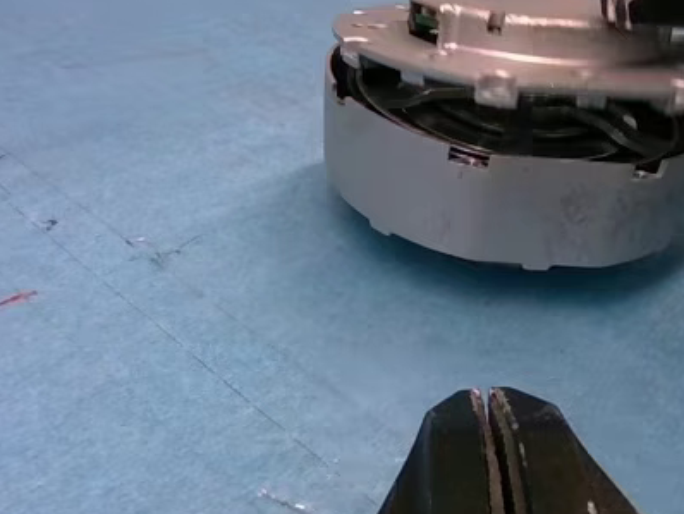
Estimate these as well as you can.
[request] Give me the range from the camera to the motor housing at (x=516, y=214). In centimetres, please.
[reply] approx. 13.3 centimetres
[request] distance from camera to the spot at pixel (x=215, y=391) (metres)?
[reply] approx. 0.118 metres
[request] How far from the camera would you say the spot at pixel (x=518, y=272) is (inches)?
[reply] approx. 6.1 inches
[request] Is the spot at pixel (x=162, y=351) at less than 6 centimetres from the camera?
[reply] no
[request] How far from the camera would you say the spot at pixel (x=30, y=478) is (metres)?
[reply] approx. 0.103 metres
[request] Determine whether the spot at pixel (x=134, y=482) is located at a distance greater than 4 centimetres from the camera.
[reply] yes
